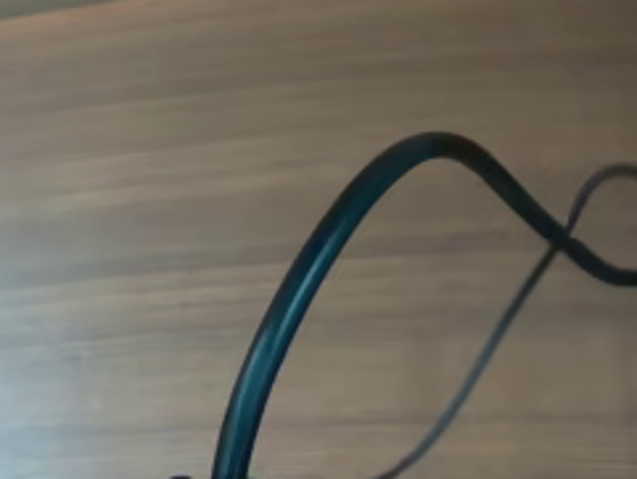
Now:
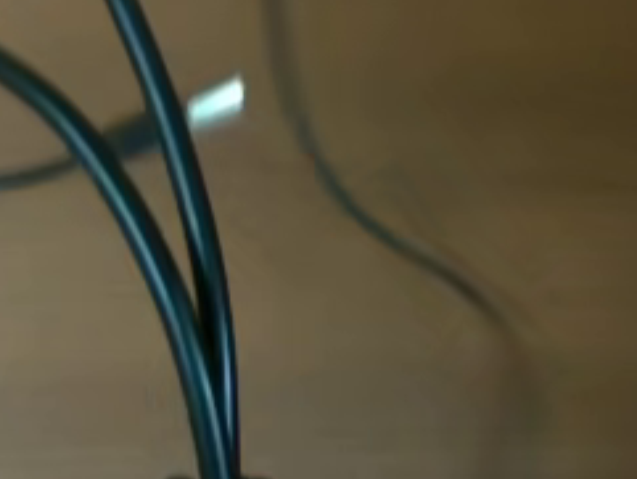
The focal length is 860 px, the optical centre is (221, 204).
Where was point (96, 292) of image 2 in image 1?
[518, 131]
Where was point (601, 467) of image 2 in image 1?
out of view
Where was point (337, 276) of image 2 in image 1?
out of view
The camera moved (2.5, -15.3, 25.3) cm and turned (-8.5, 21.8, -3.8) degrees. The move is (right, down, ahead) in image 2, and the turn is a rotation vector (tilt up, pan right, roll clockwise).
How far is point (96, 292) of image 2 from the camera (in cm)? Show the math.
Same point in image 1: (518, 131)
Lens distortion: small
Without the rotation = (518, 131) rotated by (8.5, -21.8, 3.8) degrees = (190, 15)
Disparity in y = 15 - 292 = -277 px
Pixels from centre = 15 - 204 = -189 px
Depth = (focal length · move down - pixels from centre · move ahead) / disparity = (860 · (-15.3) - (-189) · 25.3) / (-277) = (-13158 - (-4781.7)) / (-277) = -8376.3 / (-277) = 30.2 cm
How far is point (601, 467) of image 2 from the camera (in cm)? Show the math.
Same point in image 1: out of view, so can't triangulate
Estimated depth ≈ 30.7 cm
